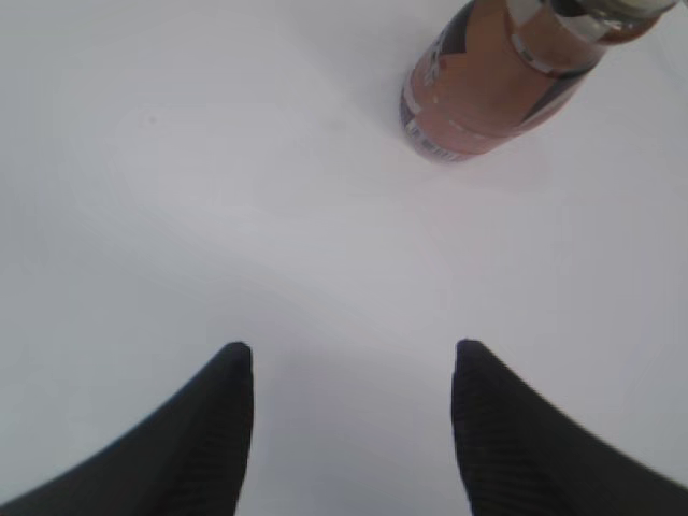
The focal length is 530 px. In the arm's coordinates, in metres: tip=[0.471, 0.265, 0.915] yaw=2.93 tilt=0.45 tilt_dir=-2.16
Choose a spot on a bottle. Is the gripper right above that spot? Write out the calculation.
Bottle: pixel (510, 59)
Where the gripper would land: (299, 319)
Offset right in the picture: about 0.060 m
Offset up in the picture: about 0.095 m
Picture right, in the arm's axes = (cos(yaw), sin(yaw)) = (cos(2.93), sin(2.93)) = (-0.978, 0.210)
Picture up, in the arm's axes = (-sin(yaw), cos(yaw)) = (-0.210, -0.978)
Move = offset right * picture right + offset up * picture up = 0.060 * (-0.978, 0.210) + 0.095 * (-0.210, -0.978) = (-0.079, -0.080) m
Target = tip + move = (0.471, 0.265) + (-0.079, -0.080) = (0.392, 0.185) m
Length of the move = sqrt((-0.079)^2 + (-0.080)^2) = 0.112 m
Lined up (within 0.02 m)? 0.112 >= 0.02, so no
